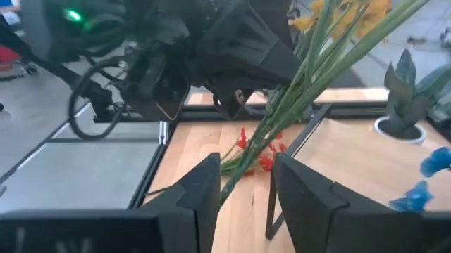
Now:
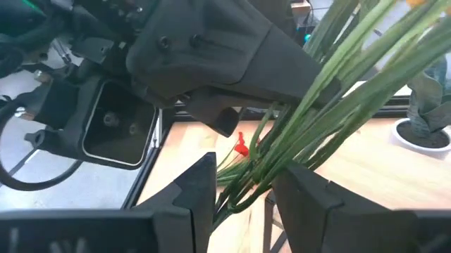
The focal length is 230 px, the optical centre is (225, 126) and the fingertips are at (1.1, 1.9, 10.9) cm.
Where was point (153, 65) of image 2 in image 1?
[210, 51]
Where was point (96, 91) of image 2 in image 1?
[163, 63]
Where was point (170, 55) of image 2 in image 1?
[220, 47]
